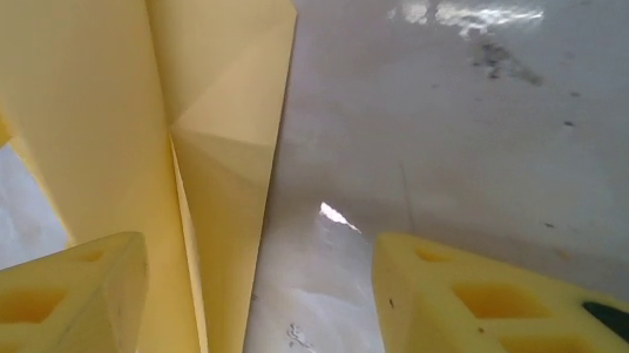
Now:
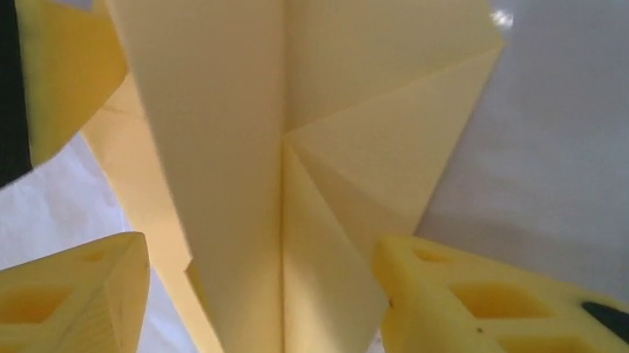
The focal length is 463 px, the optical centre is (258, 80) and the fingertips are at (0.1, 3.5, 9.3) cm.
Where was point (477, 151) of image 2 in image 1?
[297, 113]
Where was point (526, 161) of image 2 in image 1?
[331, 115]
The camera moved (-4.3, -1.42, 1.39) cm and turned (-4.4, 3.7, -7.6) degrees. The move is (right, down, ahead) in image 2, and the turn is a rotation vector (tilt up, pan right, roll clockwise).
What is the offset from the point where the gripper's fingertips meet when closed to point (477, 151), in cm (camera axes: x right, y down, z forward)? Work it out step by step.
Match in image 1: (297, 113)
Lens distortion: small
With the camera's turn undone = (297, 113) rotated by (4.4, -3.7, 7.6) degrees = (265, 80)
Disparity in x = 265 - 477 = -212 px
Pixels from centre = 265 - 258 = 7 px
Depth = (focal length · move right - pixels from centre · move ahead) / disparity = (463 · (-4.3) - 7 · 1.39) / (-212) = (-1990.9 - 9.73) / (-212) = -2000.63 / (-212) = 9.4 cm
Right of the camera = (x - centre x) · depth / focal length = (477 - 258) · 9.4 / 463 = 4.4 cm
Down from the camera = (y - centre y) · depth / focal length = (151 - 80) · 9.4 / 463 = 1.4 cm
Offset = (right, down, depth) - fingertips = (4.4, 1.4, 9.4) - (0.1, 3.5, 9.3) = (4.3, -2.1, 0.1) cm
Between the fingers? maybe
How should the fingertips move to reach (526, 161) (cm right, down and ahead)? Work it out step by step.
Match in image 1: (331, 115)
Lens distortion: small
With the camera's turn undone = (331, 115) rotated by (4.4, -3.7, 7.6) degrees = (298, 87)
Disparity in x = 298 - 526 = -228 px
Pixels from centre = 298 - 258 = 40 px
Depth = (focal length · move right - pixels from centre · move ahead) / disparity = (463 · (-4.3) - 40 · 1.39) / (-228) = (-1990.9 - 55.6) / (-228) = -2046.5 / (-228) = 9.0 cm
Right of the camera = (x - centre x) · depth / focal length = (526 - 258) · 9.0 / 463 = 5.2 cm
Down from the camera = (y - centre y) · depth / focal length = (161 - 80) · 9.0 / 463 = 1.6 cm
Offset = (right, down, depth) - fingertips = (5.2, 1.6, 9.0) - (0.1, 3.5, 9.3) = (5.1, -1.9, -0.3) cm
Between the fingers? no
